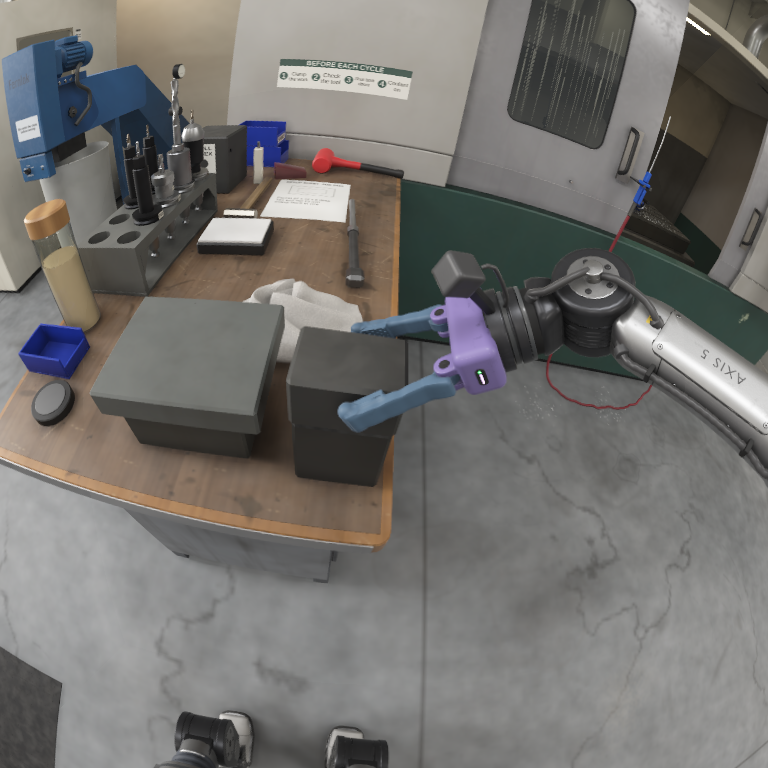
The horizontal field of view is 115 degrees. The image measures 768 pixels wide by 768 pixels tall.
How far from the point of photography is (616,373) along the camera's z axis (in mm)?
2066

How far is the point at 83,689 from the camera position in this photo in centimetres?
68.2

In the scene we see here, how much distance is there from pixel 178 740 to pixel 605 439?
2.071 metres

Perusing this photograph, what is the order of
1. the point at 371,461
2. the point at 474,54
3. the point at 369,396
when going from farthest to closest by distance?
the point at 474,54
the point at 371,461
the point at 369,396

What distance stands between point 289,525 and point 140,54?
537.6 cm

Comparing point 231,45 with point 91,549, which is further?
point 231,45

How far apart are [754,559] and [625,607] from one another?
119.8cm

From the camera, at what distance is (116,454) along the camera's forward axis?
41.6 centimetres

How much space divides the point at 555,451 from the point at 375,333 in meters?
1.547

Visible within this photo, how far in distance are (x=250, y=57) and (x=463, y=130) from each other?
81.7 centimetres

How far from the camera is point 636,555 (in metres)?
1.325

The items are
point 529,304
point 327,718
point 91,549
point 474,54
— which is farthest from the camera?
point 91,549

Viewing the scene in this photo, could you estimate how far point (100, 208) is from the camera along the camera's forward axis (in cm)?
141.2

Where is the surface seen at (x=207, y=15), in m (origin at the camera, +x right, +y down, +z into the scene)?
(-1.913, -3.995, 2.445)

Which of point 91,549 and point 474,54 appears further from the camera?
point 91,549

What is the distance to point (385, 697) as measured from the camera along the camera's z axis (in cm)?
91.1

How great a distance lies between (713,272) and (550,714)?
215.2cm

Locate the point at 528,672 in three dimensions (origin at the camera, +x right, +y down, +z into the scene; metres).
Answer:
(0.499, 0.997, 0.995)

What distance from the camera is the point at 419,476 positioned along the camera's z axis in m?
1.461

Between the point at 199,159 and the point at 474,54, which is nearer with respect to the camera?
the point at 199,159

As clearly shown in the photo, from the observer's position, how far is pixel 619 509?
147.4 cm

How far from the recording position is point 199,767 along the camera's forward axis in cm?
38.9

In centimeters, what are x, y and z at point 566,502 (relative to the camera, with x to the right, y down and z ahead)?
(78.6, 51.1, 146.9)
